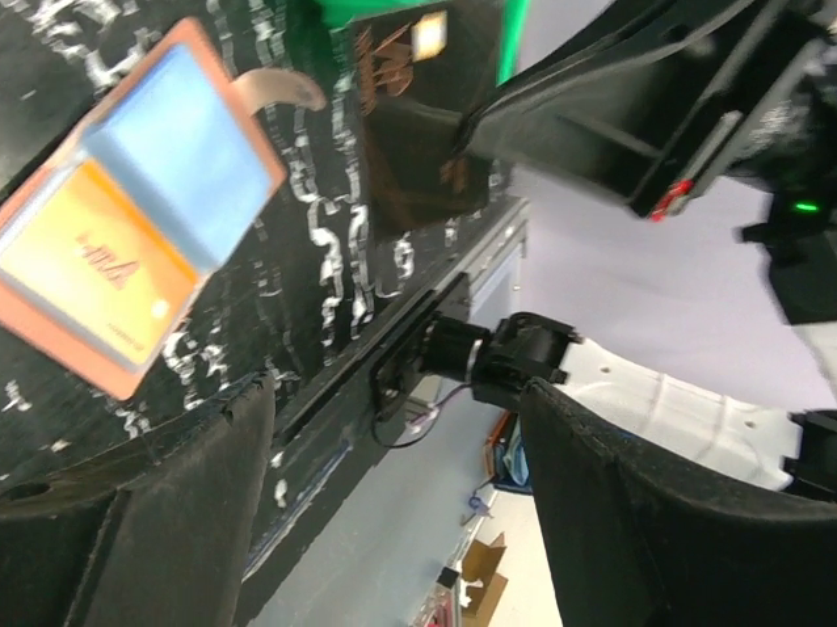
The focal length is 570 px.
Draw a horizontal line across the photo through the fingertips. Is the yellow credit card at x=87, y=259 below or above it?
Above
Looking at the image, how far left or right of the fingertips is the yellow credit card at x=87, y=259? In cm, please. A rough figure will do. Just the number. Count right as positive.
-13
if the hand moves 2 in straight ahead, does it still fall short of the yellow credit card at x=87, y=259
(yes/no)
Yes
